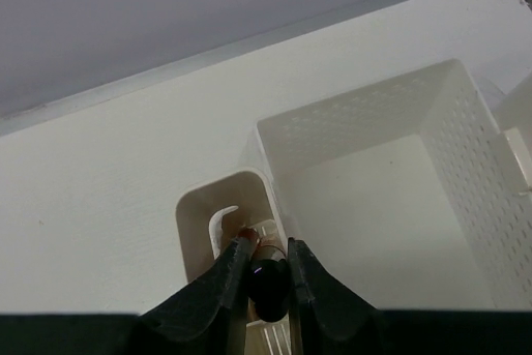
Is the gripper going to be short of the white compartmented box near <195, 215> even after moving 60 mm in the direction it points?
nope
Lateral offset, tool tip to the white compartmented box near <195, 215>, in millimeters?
Around 33 mm left.
